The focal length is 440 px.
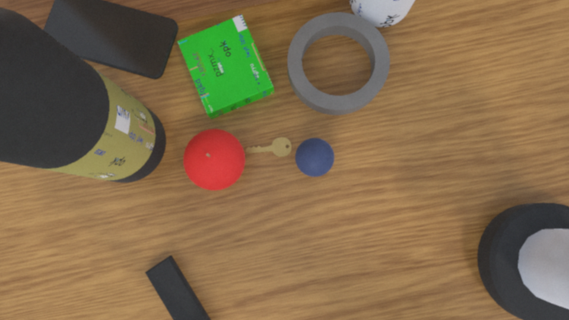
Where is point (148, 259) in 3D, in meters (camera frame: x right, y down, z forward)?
(-0.142, 0.104, 0.461)

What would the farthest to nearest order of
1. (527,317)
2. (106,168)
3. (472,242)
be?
(472,242) → (527,317) → (106,168)

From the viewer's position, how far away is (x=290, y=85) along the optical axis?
1.580 feet

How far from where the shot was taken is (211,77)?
0.457 m

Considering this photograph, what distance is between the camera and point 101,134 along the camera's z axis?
1.044ft

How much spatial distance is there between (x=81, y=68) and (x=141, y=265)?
0.245 m

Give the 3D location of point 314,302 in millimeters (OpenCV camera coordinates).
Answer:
(30, 144, 455)

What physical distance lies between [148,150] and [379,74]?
0.245 m

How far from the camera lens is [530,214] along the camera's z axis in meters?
0.430

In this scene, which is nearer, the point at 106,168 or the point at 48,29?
the point at 106,168

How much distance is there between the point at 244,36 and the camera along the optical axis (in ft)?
1.514

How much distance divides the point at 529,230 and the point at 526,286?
0.052m

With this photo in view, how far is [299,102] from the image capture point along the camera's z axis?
18.88 inches

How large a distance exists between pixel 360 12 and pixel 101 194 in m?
0.339

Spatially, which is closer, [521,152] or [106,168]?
[106,168]

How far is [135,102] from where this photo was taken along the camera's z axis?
0.398 m

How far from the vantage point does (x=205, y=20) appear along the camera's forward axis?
0.492 meters

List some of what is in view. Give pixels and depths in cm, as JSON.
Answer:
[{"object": "key", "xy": [274, 147], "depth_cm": 47.1}, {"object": "box", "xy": [226, 67], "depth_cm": 45.8}, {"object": "ball", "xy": [314, 157], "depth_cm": 43.3}, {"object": "phone", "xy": [112, 33], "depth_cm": 48.2}]
